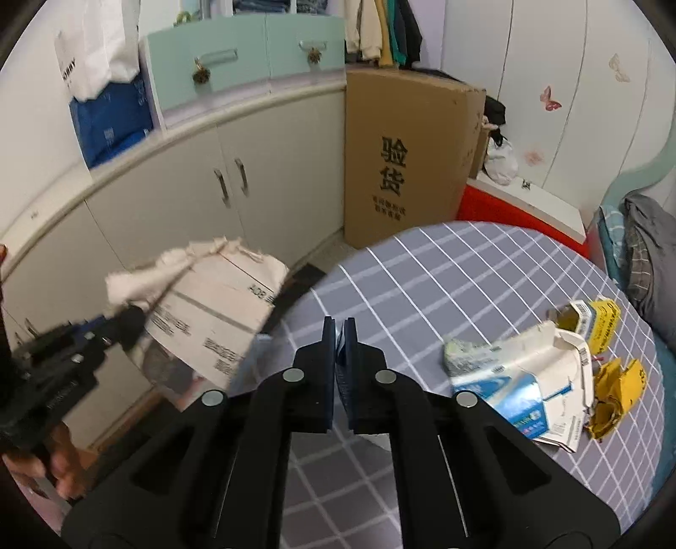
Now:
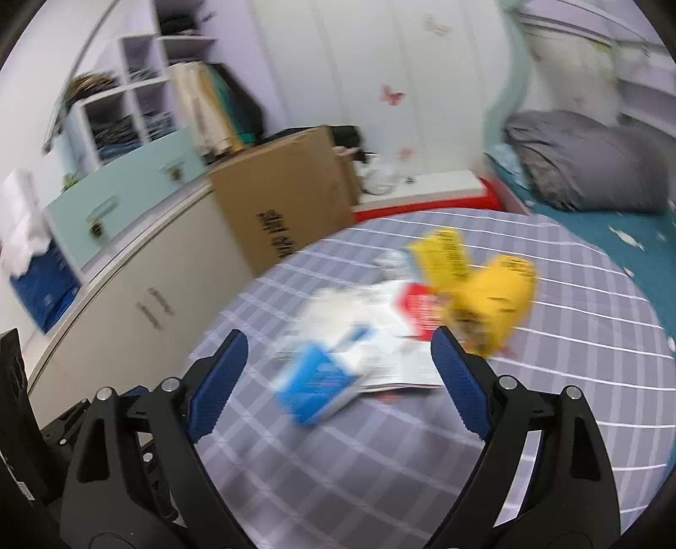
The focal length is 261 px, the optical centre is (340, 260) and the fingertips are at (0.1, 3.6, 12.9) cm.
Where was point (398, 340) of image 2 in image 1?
[581, 407]
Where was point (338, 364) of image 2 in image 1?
[546, 416]
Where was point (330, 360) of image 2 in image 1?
[543, 410]
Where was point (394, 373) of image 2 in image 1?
[564, 433]
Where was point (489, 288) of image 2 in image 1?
[630, 389]
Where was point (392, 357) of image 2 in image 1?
[568, 419]
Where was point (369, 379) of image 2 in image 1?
[549, 433]
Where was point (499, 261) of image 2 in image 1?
[638, 367]
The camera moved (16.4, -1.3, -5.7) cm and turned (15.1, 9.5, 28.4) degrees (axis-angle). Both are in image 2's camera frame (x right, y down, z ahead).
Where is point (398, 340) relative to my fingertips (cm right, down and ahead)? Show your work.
Match in image 1: (581, 407)
Lens distortion: too large to triangulate
Estimated depth ≈ 18.0 cm
Right of the camera ≈ 4.2 cm
Down from the camera ≈ 5.8 cm
Offset = (right, down, depth) − fingertips = (4.2, 5.8, 18.0) − (0.1, 3.6, 12.9) = (4.1, 2.2, 5.1) cm
Between the fingers? no
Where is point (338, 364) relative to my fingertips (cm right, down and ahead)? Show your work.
Match in image 1: (546, 416)
Lens distortion: too large to triangulate
Estimated depth ≈ 16.9 cm
Right of the camera ≈ -0.1 cm
Down from the camera ≈ 7.1 cm
Offset = (right, down, depth) − fingertips = (-0.1, 7.1, 16.9) − (0.1, 3.6, 12.9) = (-0.2, 3.5, 4.0) cm
Between the fingers? no
